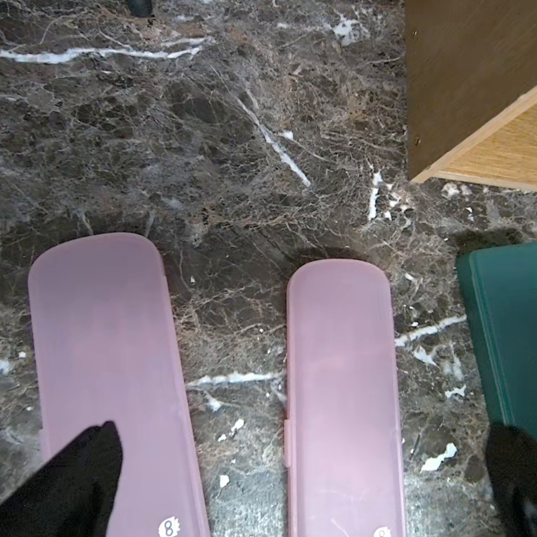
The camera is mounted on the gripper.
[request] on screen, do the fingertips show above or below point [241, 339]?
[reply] below
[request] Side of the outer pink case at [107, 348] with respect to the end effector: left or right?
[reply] left
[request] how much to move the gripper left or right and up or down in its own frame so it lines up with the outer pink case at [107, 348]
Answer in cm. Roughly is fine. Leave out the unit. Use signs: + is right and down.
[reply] [-12, 6]
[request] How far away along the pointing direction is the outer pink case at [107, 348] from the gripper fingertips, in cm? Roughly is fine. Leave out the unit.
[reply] 10
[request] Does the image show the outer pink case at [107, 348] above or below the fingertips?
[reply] above
